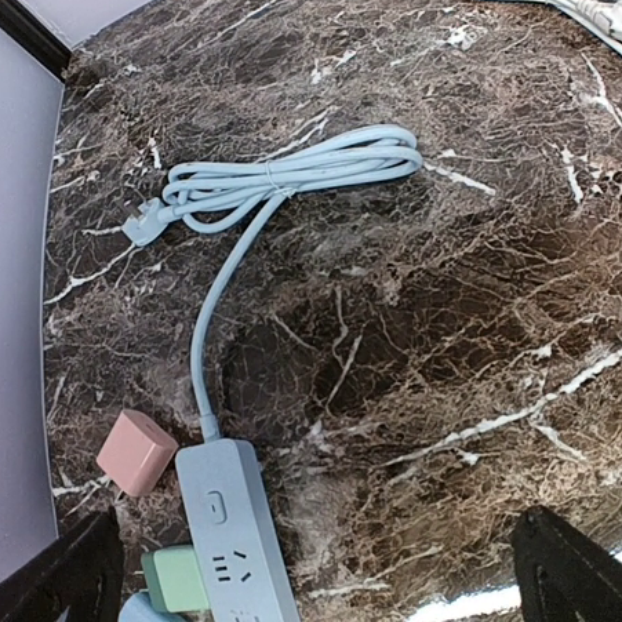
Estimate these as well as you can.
Along the horizontal axis, does the gripper sit right of the pink cube plug at (x=138, y=450)? Answer in JSON. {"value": true}
would the gripper's fingertips end up beyond the pink cube plug at (x=138, y=450) after going 9in forward? Answer in JSON. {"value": true}
